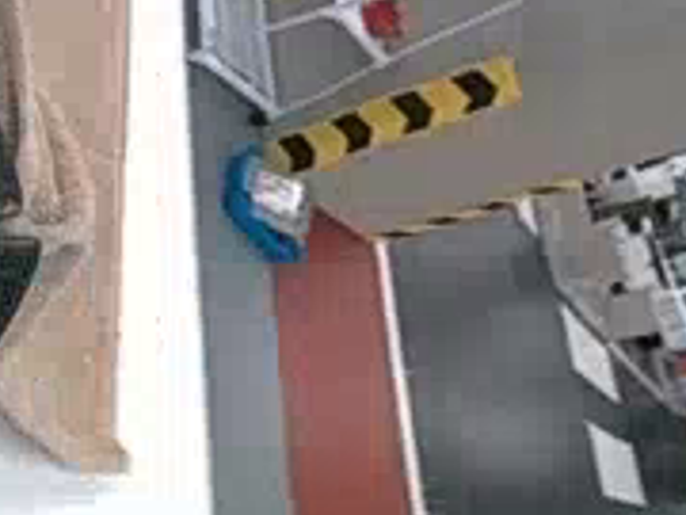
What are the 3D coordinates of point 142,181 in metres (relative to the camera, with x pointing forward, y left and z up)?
(0.549, 0.135, 0.051)

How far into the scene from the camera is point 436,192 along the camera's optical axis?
2808 millimetres

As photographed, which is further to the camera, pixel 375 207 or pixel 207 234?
pixel 375 207

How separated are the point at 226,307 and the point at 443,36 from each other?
0.93m

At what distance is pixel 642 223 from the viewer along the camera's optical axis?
9.29 meters

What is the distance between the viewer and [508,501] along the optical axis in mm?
3978

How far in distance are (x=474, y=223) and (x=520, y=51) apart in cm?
273.6

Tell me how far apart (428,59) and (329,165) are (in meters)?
0.45

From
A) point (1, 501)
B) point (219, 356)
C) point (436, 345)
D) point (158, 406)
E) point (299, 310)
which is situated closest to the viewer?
point (1, 501)

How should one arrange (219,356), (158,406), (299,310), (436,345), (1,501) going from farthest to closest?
1. (436,345)
2. (299,310)
3. (219,356)
4. (158,406)
5. (1,501)

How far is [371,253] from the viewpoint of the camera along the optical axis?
321.7 cm

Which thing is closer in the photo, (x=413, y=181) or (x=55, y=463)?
(x=55, y=463)

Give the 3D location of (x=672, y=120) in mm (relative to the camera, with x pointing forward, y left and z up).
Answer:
(2522, -992, 416)

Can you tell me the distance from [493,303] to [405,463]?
6.285 feet

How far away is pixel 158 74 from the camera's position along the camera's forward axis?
59.9 cm

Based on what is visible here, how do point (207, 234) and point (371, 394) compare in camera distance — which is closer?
point (207, 234)

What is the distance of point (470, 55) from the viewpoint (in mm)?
2289

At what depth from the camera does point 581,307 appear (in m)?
7.27

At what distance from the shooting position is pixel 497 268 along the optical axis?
16.678 ft

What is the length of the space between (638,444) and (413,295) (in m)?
5.60

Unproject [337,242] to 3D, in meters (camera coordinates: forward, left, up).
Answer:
(2.934, 0.024, 0.056)

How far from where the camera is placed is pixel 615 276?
7.05 meters

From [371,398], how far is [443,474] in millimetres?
658
